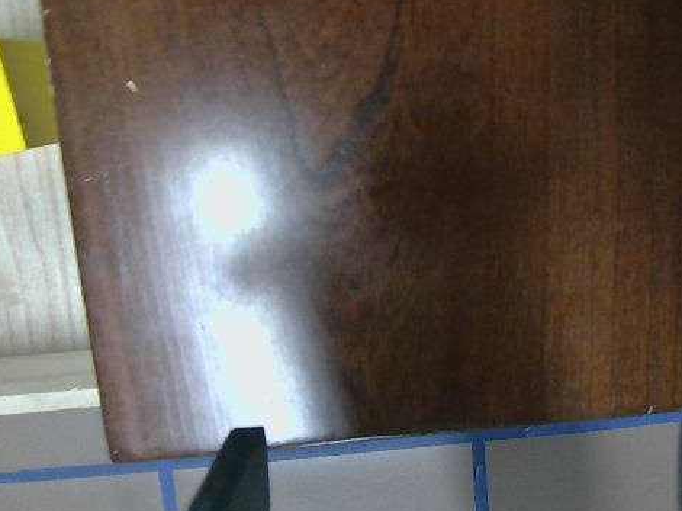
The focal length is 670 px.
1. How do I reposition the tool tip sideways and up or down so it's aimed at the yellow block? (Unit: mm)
About 197 mm left and 81 mm up.
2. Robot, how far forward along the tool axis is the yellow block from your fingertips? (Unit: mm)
Still 145 mm.
